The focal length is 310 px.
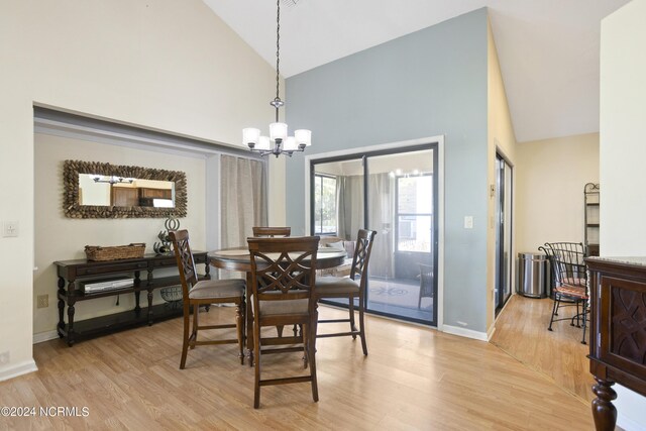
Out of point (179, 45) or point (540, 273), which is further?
point (540, 273)

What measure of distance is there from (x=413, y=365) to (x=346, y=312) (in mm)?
1527

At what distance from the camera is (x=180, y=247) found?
101 inches

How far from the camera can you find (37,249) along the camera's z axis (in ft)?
10.2

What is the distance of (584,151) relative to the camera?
15.2 feet

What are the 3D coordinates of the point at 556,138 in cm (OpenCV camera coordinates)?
(367, -121, 486)

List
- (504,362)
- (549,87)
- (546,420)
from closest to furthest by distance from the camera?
1. (546,420)
2. (504,362)
3. (549,87)

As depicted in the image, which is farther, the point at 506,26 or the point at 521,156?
the point at 521,156

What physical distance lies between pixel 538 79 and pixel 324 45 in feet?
8.88

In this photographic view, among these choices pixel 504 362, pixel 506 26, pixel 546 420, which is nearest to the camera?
pixel 546 420

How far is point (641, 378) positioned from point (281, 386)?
199 centimetres

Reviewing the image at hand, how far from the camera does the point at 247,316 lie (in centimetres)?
263

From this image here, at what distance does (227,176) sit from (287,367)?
112 inches

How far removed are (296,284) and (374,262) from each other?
2.09 metres

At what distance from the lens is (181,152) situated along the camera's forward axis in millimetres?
4219

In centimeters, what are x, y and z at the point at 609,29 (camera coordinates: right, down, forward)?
(179, -116, 193)

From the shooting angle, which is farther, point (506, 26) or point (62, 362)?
point (506, 26)

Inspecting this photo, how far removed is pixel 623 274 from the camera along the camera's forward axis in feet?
4.06

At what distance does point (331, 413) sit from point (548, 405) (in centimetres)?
142

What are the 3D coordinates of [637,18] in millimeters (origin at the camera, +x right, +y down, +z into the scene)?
(1827, -1144, 1796)

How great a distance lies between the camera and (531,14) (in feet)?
9.93

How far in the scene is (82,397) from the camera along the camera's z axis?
212 cm

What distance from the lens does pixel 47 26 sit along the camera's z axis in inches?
103
